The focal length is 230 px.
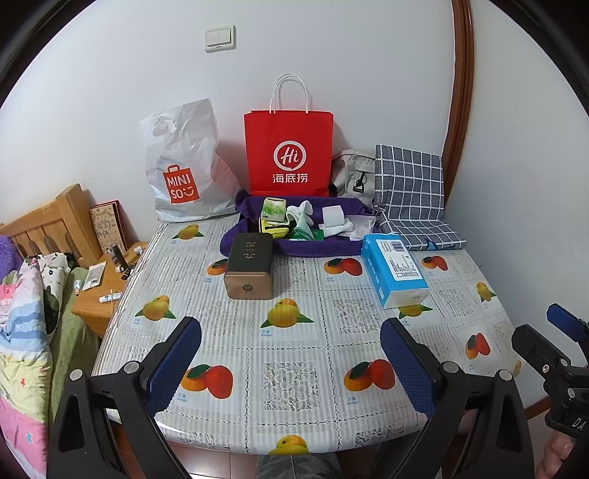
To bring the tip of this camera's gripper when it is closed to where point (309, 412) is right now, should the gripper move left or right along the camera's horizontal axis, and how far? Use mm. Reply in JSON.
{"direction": "right", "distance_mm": 26}

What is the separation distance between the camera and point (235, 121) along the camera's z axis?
0.579 metres

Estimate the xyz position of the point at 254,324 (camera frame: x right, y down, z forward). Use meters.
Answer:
(-0.061, 0.115, 0.366)

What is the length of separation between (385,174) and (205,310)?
53.8 cm

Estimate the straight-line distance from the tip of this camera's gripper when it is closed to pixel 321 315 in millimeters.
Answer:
268

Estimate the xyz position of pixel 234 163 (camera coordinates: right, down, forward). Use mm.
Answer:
(-181, -295, 666)

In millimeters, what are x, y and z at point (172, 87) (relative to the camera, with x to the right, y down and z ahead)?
(-356, -507, 470)

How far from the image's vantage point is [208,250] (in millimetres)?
505

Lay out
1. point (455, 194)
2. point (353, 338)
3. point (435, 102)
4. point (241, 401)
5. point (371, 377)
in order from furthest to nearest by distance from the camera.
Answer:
1. point (455, 194)
2. point (435, 102)
3. point (353, 338)
4. point (371, 377)
5. point (241, 401)

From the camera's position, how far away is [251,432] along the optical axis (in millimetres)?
233

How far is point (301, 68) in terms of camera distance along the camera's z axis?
486 millimetres

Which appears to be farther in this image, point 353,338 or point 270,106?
point 270,106

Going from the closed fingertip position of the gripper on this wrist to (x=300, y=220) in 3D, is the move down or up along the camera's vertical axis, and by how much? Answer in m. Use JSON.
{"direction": "up", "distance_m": 0.112}

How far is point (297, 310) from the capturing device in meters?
0.393

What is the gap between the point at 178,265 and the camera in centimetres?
46.5

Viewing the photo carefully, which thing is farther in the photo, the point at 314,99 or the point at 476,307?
the point at 314,99

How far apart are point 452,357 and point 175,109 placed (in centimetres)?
73.3

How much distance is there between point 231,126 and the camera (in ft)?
1.927

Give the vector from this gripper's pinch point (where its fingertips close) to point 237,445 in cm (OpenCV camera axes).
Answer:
(-7.1, 21.5, 8.5)

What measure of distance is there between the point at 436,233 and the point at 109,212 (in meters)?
1.142

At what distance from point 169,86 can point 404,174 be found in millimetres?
746

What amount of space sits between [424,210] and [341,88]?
450 millimetres

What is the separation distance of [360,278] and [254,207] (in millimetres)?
345

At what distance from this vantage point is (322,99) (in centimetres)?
55.4

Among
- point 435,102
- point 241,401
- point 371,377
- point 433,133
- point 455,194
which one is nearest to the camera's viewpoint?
point 241,401

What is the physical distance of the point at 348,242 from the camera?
48.2 cm

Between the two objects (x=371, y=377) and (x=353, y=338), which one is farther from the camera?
(x=353, y=338)
